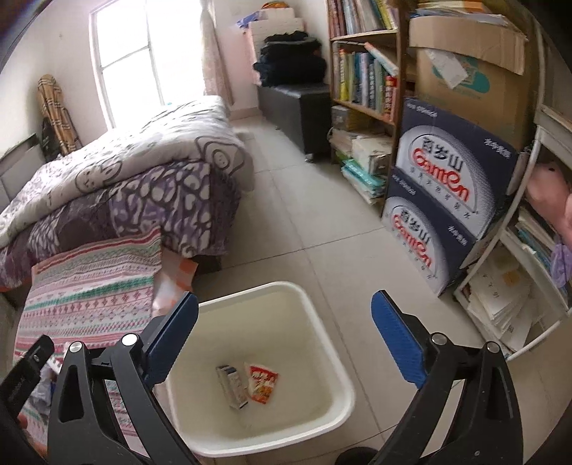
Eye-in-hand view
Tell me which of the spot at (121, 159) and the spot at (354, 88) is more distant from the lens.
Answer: the spot at (354, 88)
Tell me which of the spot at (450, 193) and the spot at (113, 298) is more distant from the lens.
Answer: the spot at (450, 193)
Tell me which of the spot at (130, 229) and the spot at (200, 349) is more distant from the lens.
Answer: the spot at (130, 229)
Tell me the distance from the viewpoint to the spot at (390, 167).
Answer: roughly 64.1 cm
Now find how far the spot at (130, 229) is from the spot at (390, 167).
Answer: roughly 78.2 cm
